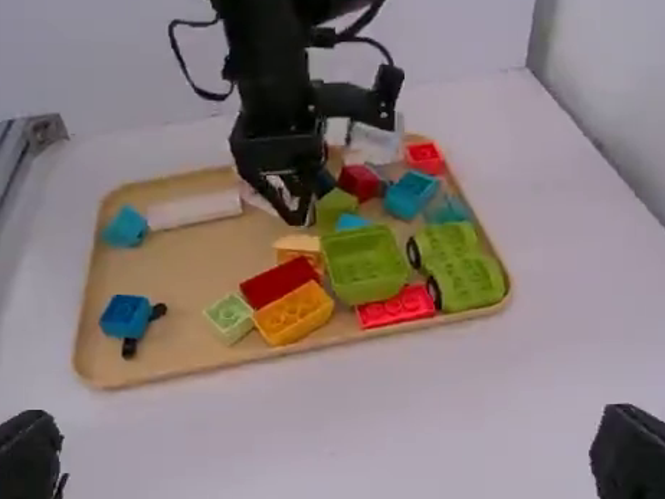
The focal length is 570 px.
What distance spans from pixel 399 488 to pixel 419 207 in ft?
0.903

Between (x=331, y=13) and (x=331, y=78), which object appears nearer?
(x=331, y=13)

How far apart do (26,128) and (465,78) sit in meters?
0.577

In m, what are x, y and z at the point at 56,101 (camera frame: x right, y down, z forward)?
(-0.350, -0.188, 0.702)

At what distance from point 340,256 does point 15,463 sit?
424 mm

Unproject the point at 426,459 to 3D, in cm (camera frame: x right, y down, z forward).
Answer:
(6.6, 14.7, 39.9)

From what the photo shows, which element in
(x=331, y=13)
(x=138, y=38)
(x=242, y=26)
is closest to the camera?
(x=242, y=26)

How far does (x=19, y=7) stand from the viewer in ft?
2.034

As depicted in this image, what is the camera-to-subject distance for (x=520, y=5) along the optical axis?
710 millimetres

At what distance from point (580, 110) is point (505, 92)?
0.095 metres

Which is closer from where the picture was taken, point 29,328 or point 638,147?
point 29,328

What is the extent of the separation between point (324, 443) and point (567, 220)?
1.066ft

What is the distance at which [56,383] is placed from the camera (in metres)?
0.466

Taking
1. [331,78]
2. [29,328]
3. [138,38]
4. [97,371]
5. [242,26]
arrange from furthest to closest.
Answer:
[331,78], [138,38], [29,328], [97,371], [242,26]

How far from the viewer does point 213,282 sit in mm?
529

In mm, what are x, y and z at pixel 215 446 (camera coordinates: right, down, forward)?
(-86, 145, 417)

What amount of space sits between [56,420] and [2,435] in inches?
16.25

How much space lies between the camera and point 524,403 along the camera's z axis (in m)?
0.423

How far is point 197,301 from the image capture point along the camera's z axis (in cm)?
51.3

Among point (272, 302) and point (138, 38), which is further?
point (138, 38)

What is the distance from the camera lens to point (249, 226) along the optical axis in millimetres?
579

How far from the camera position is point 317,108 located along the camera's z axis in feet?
1.442

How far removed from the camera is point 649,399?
41.8cm
